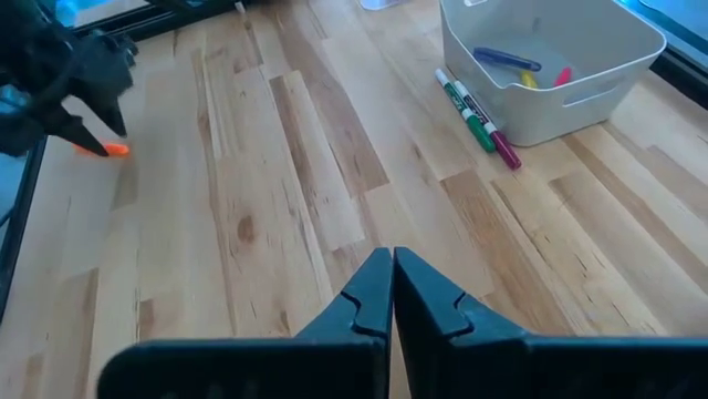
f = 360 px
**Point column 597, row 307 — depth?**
Around 0.274 meters.

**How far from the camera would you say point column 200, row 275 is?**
Close to 0.341 meters.

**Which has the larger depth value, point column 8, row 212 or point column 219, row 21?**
Point column 219, row 21 is the more distant one.

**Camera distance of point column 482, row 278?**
0.300 meters from the camera.

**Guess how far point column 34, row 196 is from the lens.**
Maybe 0.435 meters.

